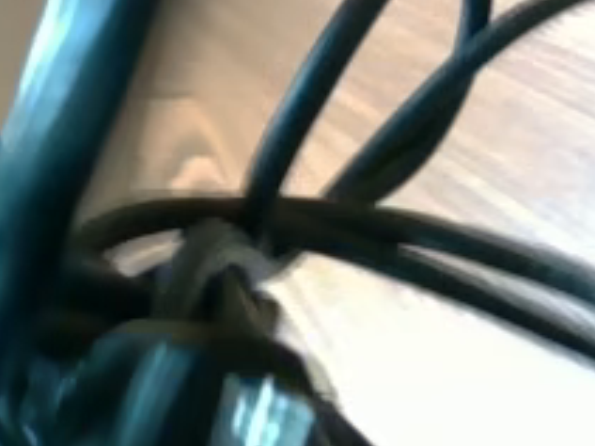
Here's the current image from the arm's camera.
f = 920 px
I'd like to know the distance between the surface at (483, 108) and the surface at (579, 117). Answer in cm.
I get 5.6cm.

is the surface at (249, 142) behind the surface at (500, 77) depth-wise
yes

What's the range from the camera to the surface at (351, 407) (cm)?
Looks like 50.5cm.

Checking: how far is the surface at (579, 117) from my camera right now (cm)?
Its depth is about 35.9cm.

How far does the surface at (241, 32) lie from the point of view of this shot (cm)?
Around 65.2cm.

